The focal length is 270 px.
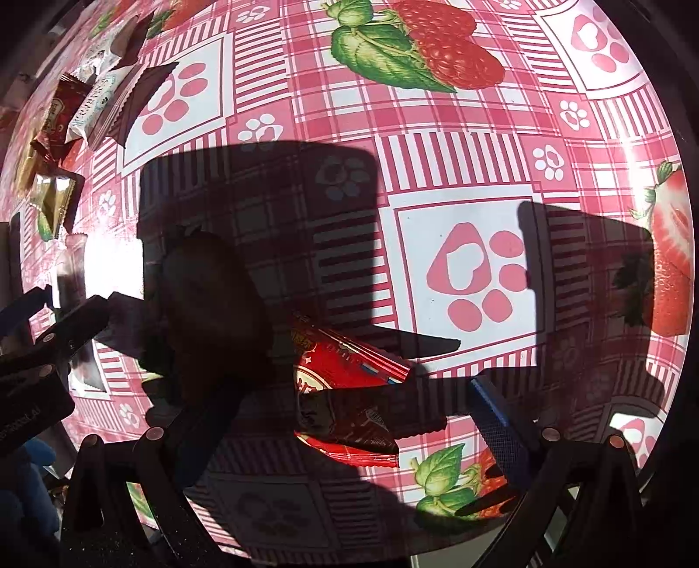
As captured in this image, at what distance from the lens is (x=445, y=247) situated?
96mm

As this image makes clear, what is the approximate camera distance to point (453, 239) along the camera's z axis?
9.6cm

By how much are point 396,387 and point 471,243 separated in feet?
0.21

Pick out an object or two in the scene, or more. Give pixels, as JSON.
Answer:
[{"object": "red packet", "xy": [344, 389]}]

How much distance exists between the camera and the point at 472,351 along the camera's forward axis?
0.10 meters

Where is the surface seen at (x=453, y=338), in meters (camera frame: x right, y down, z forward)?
(0.041, 0.017, 0.103)

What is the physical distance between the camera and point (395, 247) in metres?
0.10

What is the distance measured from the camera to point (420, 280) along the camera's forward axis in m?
0.10

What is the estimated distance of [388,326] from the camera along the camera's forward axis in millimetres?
102

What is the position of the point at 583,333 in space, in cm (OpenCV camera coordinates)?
(12.2, 2.0, 10.3)

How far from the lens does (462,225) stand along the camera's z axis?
0.10 metres

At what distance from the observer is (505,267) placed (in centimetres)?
9.7
